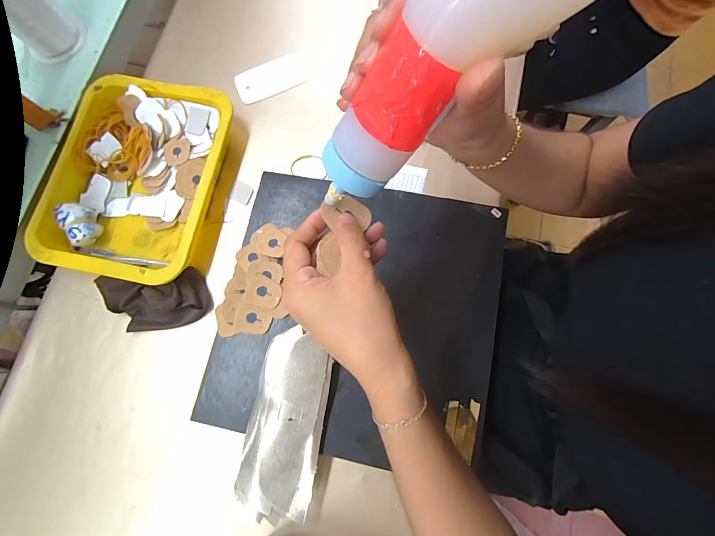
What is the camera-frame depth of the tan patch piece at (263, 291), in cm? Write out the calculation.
Opposite edges: (247, 284), (280, 300)
Actual size parallel to the image plane ≈ 4.2 cm
Size in pixels = √((280 - 247)² + (300 - 284)²) = 37 px
Focal length ≈ 320 px
Depth = focal length · actual size / size in pixels = 320 · 4.2 / 37 = 36.3 cm
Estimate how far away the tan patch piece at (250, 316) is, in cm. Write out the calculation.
Opposite edges: (234, 318), (272, 318)
Actual size parallel to the image plane ≈ 4.3 cm
Size in pixels = 272 - 234 = 38 px
Depth = focal length · actual size / size in pixels = 320 · 4.3 / 38 = 36.2 cm
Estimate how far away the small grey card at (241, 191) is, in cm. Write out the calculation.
Opposite edges: (232, 188), (252, 197)
Actual size parallel to the image plane ≈ 2.9 cm
Size in pixels = √((252 - 232)² + (197 - 188)²) = 22 px
Depth = focal length · actual size / size in pixels = 320 · 2.9 / 22 = 42.2 cm
